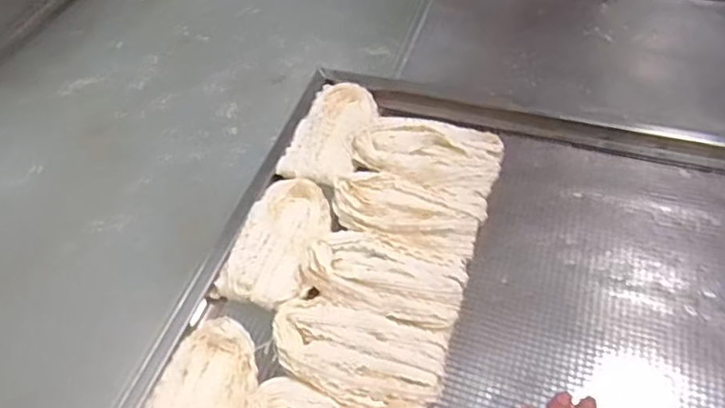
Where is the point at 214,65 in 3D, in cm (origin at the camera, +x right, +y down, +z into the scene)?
(-46.8, -43.9, 184.4)

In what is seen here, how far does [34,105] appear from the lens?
1.67m

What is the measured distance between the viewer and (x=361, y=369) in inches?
20.87

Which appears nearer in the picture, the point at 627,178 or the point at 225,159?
the point at 627,178

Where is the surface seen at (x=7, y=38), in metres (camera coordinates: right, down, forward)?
(-1.193, -0.556, 1.894)

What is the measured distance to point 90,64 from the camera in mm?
1811

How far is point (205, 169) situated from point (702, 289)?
3.969ft

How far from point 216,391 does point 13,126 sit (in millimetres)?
1441

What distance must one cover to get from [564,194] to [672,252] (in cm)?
11.5

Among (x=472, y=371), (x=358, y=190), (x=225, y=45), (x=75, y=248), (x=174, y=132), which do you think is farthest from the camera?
(x=225, y=45)

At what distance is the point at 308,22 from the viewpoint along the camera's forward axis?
189.3 cm

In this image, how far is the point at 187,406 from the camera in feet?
1.68

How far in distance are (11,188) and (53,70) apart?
467 millimetres

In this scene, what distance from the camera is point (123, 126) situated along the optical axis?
165.2cm

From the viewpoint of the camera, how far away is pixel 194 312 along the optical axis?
590 mm

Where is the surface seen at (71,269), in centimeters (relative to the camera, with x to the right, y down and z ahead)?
(-71.3, 16.1, 140.9)

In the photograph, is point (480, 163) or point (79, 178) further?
point (79, 178)

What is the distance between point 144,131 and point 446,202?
4.104 ft

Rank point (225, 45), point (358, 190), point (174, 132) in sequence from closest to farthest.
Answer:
point (358, 190) < point (174, 132) < point (225, 45)

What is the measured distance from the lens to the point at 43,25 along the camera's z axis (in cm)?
196.2

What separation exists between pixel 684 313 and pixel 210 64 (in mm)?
1575

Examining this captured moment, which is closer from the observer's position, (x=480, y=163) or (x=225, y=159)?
(x=480, y=163)

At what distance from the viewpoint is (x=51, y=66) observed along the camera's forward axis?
1.81 meters
